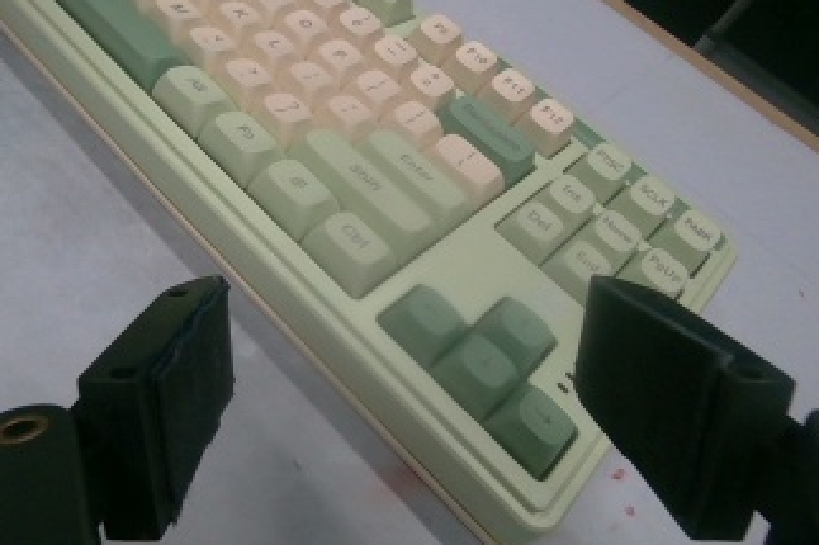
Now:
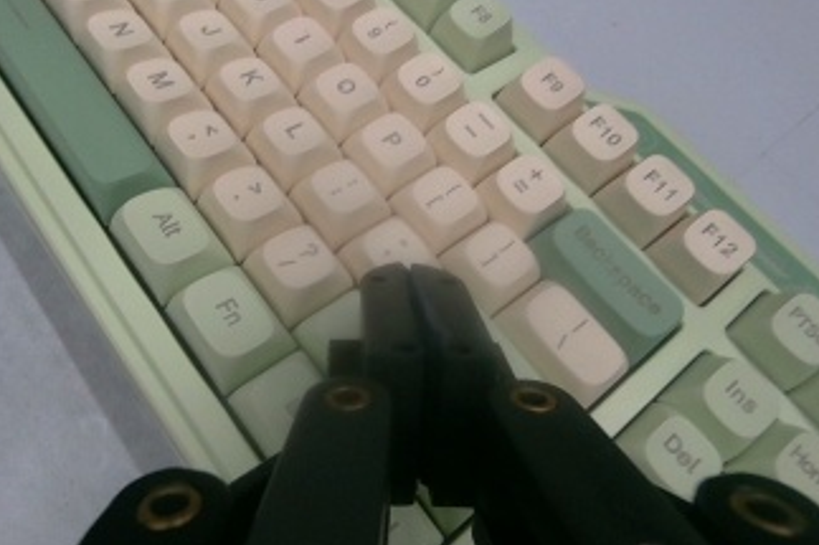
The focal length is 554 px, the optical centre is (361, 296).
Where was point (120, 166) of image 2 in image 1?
[160, 51]
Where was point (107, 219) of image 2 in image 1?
[152, 83]
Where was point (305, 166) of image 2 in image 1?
[283, 62]
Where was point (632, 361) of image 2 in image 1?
[507, 177]
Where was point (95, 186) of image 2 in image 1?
[143, 62]
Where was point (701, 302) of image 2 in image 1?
[547, 157]
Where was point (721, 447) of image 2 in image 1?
[562, 218]
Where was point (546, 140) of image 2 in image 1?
[441, 64]
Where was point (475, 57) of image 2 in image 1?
[389, 15]
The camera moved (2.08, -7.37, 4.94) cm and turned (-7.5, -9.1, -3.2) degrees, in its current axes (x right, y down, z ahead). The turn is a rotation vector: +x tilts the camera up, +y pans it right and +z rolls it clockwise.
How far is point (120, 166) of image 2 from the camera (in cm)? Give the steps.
Same point in image 1: (160, 51)
Lens distortion: small
Corrected for the turn = (160, 51) rotated by (7.5, 9.1, 3.2) degrees = (261, -37)
Shift in y = -37 − 166 = -203 px
Pixels from centre = -37 − 296 = -333 px
Depth = (focal length × move down − pixels from centre × move ahead) / shift = (554 × (-7.37) − (-333) × 4.94) / (-203) = (-4082.98 − (-1645.02)) / (-203) = -2437.96 / (-203) = 12.0 cm
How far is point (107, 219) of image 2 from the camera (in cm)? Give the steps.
Same point in image 1: (152, 83)
Lens distortion: small
Corrected for the turn = (152, 83) rotated by (7.5, 9.1, 3.2) degrees = (252, -2)
Shift in y = -2 − 219 = -221 px
Pixels from centre = -2 − 296 = -298 px
Depth = (focal length × move down − pixels from centre × move ahead) / shift = (554 × (-7.37) − (-298) × 4.94) / (-221) = (-4082.98 − (-1472.12)) / (-221) = -2610.86 / (-221) = 11.8 cm
